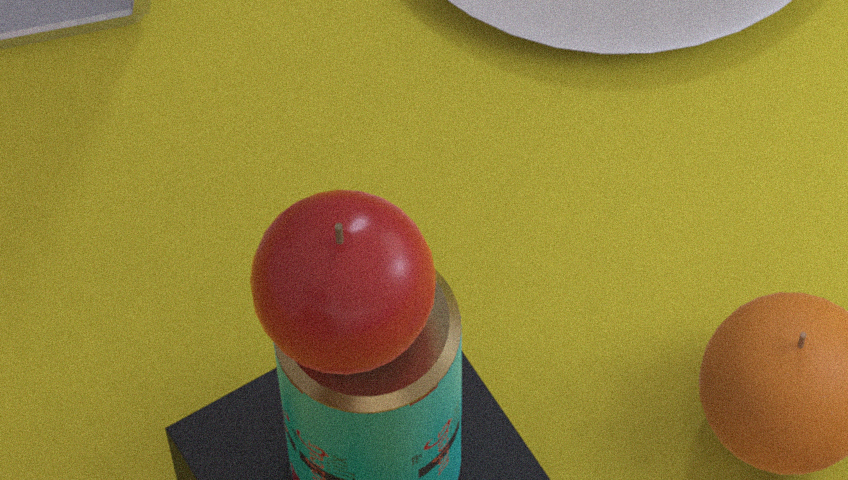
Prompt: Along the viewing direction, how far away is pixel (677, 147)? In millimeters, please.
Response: 1197 mm

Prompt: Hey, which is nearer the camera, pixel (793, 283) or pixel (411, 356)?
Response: pixel (411, 356)

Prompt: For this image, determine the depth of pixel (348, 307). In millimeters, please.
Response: 872 mm

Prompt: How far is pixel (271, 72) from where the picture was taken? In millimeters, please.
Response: 1219 mm

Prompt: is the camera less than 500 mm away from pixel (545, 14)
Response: nope

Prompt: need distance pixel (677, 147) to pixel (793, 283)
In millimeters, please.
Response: 84 mm

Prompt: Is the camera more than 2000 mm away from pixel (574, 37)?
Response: nope

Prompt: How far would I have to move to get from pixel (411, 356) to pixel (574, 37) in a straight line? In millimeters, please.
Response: 326 mm

